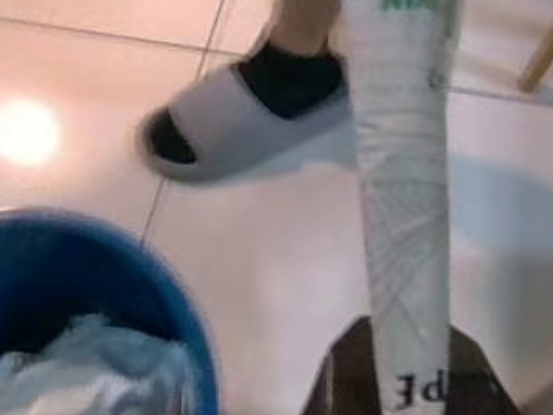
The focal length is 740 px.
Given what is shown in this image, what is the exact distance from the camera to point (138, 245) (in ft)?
1.763

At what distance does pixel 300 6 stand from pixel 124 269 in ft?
1.118

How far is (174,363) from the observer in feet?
1.893

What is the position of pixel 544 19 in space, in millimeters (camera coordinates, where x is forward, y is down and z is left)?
(936, -245, -349)

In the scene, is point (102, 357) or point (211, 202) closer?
point (102, 357)

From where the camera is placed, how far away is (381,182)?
2.75 inches

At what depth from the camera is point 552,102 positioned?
2.887 feet

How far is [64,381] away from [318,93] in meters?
0.432

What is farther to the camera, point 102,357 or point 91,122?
point 91,122

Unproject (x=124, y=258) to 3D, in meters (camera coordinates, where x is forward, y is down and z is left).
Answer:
(0.557, 0.038, 0.113)

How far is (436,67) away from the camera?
6.9 cm

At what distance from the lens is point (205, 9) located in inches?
39.76

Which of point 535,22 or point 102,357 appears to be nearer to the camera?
point 102,357

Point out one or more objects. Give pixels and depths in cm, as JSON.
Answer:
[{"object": "long white strip", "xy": [401, 77], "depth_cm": 6.8}]

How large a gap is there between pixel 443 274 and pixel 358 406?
0.016m

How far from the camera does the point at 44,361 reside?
0.611m

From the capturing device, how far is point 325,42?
807mm

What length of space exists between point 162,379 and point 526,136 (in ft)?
1.743
